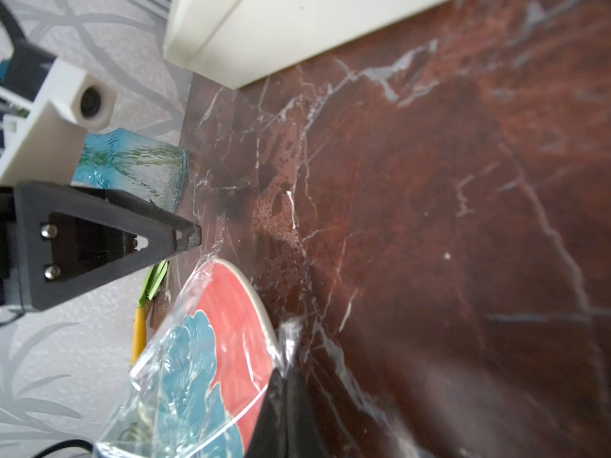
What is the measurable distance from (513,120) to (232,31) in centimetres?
15.7

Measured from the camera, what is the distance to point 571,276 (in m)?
0.066

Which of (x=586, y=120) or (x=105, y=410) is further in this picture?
(x=105, y=410)

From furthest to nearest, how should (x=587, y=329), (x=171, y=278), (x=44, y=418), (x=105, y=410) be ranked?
(x=105, y=410)
(x=44, y=418)
(x=171, y=278)
(x=587, y=329)

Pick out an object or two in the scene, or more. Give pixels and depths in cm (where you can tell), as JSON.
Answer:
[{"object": "plate", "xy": [227, 317], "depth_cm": 17.1}, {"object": "plastic wrap", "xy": [163, 356]}]

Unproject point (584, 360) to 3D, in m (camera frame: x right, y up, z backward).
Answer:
(0.062, -0.027, -0.063)

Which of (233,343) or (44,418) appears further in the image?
(44,418)

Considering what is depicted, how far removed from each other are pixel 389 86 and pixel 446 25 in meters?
0.026

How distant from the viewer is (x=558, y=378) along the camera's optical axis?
65 mm

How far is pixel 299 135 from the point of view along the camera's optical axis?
170 millimetres

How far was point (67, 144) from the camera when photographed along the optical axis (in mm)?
162

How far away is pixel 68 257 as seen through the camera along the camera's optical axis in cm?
13.7

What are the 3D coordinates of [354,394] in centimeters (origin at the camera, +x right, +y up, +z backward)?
(1.9, -6.3, -10.6)

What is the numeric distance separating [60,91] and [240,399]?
20.4 cm

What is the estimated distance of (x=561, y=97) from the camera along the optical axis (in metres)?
0.073

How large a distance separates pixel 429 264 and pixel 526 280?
0.025 m

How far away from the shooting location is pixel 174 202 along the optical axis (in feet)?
1.494

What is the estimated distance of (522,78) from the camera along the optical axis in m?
0.080
